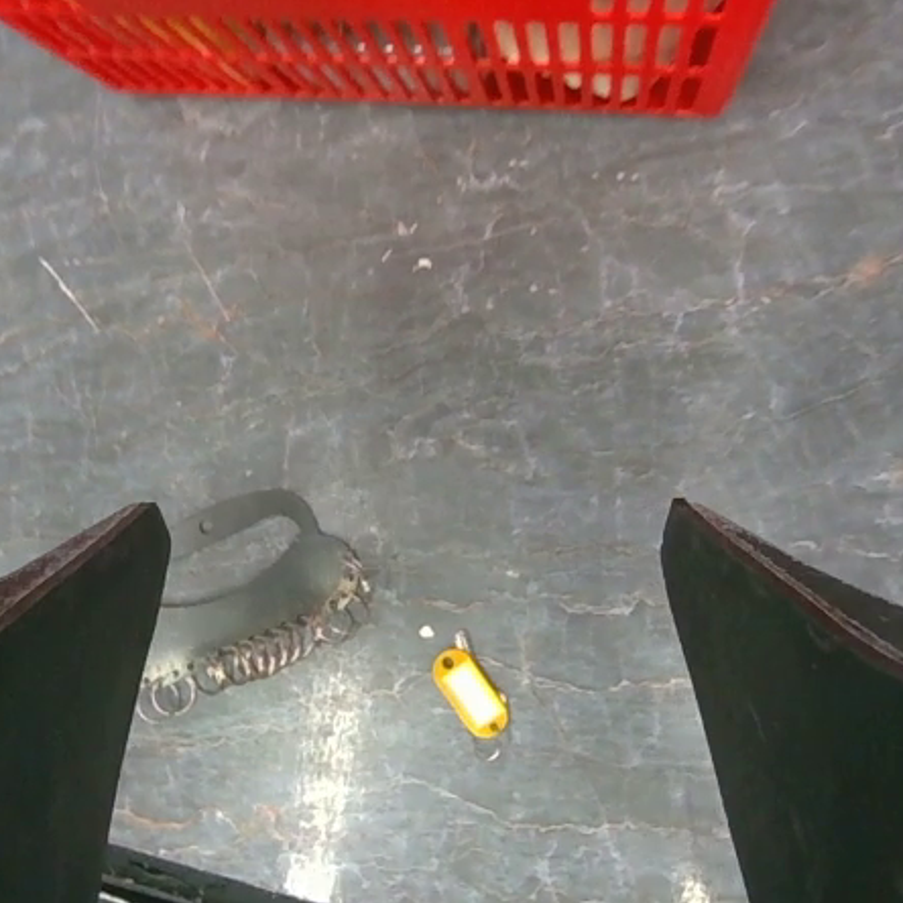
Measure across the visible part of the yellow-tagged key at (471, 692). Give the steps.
Physical span ≈ 4.9 cm
Opposite edges: (445, 651), (498, 733)
Span in pixels = √((498 - 445)² + (733 - 651)²) = 98 px
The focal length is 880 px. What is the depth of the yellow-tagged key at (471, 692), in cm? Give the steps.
Depth = focal length × physical span / span in pixels = 880 × 4.9 / 98 = 44.0 cm
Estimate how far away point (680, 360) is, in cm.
45.5
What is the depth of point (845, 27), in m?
0.461
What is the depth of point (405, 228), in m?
0.503
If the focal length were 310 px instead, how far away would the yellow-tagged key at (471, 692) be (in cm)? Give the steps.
Depth = focal length × physical span / span in pixels = 310 × 4.9 / 98 = 15.5 cm
